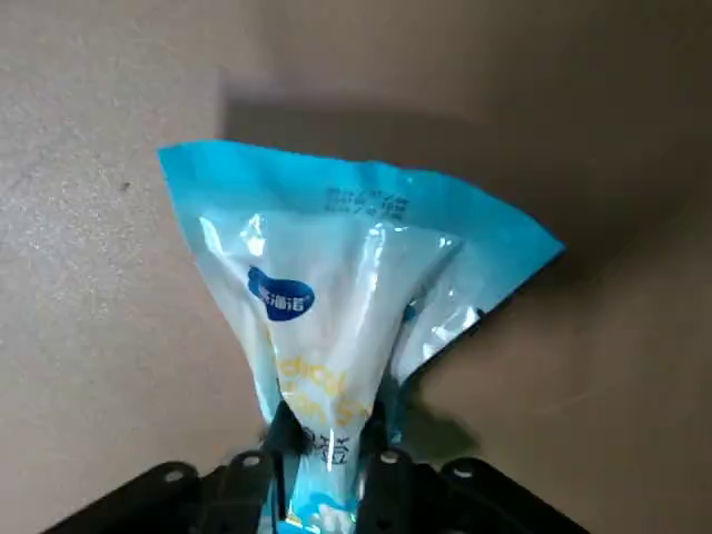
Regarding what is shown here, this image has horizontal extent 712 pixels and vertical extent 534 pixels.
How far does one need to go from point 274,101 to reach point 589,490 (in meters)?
0.239

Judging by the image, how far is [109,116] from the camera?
103mm

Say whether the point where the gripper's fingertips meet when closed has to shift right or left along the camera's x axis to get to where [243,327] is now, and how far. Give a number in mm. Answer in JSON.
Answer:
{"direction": "left", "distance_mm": 25}

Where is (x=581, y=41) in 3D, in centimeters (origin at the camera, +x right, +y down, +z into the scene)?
(5.3, -5.4, 10.1)

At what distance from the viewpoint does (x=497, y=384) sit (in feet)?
0.553

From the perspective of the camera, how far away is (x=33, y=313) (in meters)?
0.133

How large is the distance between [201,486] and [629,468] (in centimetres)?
20.8

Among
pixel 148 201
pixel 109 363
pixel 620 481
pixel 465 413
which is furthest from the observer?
pixel 620 481

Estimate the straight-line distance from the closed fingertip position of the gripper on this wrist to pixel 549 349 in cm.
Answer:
8.4

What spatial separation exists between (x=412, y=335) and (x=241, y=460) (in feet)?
0.180

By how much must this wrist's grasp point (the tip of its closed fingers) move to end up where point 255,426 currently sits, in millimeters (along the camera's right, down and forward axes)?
(-32, 9, 16)

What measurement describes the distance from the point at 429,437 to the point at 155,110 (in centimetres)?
15.9

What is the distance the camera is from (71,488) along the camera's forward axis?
0.187 meters

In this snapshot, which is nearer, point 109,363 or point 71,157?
point 71,157

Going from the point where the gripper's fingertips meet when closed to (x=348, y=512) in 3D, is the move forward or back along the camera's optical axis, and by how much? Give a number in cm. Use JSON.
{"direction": "back", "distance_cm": 2.3}

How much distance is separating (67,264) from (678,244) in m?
0.188

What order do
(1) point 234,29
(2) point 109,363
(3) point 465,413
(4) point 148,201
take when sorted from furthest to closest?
1. (3) point 465,413
2. (2) point 109,363
3. (4) point 148,201
4. (1) point 234,29

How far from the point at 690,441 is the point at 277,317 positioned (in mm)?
210

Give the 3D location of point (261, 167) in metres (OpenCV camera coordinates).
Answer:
(-0.022, -0.023, 0.099)

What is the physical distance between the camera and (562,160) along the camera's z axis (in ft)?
0.387

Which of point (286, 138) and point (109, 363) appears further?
point (109, 363)

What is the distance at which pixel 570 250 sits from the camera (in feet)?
0.443

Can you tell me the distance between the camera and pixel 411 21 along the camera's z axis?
9.6 centimetres

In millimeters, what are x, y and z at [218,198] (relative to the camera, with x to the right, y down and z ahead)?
(-33, -17, 104)

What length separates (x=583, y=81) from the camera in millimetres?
106

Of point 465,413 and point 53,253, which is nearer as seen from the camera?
point 53,253

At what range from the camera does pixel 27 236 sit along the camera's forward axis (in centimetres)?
11.9
